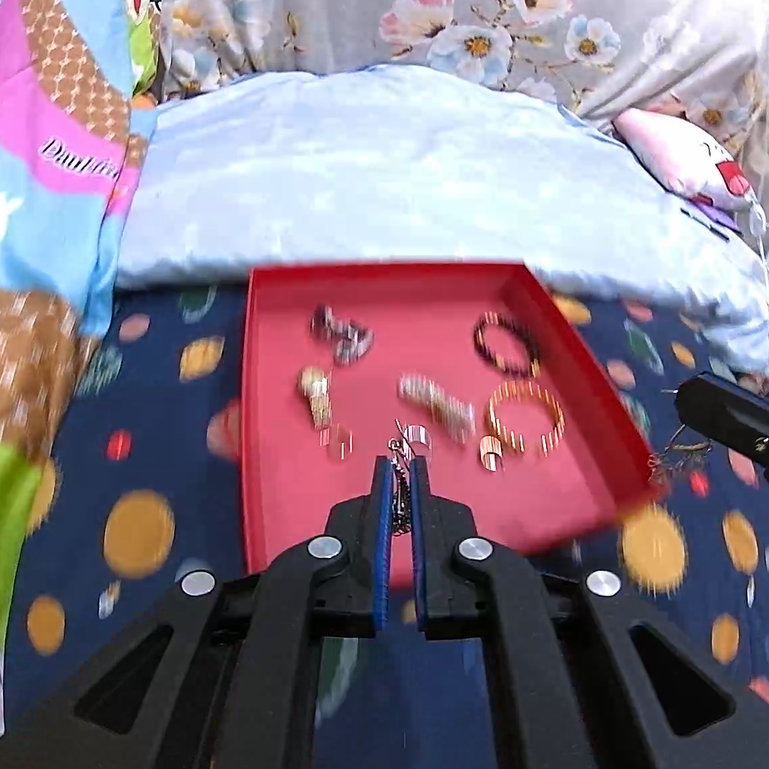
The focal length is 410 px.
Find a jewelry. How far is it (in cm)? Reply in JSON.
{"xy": [491, 319], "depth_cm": 36.4}
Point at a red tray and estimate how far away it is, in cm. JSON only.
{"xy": [420, 310], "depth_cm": 36.1}
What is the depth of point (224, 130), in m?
0.549
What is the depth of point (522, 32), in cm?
77.3
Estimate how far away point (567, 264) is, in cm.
39.8
